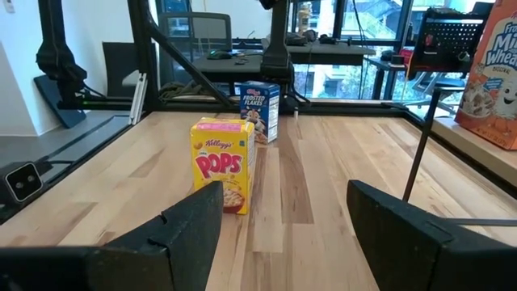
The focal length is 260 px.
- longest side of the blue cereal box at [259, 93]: 12.8 cm
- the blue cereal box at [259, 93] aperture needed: 8.0 cm
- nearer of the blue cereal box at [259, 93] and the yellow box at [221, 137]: the yellow box
